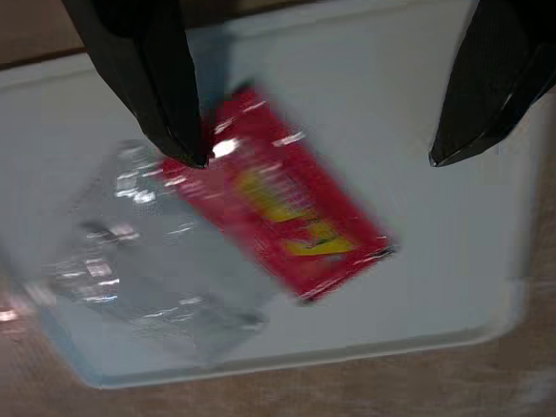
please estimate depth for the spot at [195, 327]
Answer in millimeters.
Depth: 171 mm.
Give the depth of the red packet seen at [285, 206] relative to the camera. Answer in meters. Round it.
0.13 m.
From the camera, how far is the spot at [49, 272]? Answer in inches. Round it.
Approximately 6 in.
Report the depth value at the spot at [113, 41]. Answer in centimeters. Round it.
6 cm, roughly.
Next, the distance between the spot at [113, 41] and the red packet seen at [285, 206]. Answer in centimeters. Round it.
8 cm
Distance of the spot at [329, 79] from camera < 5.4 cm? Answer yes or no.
no
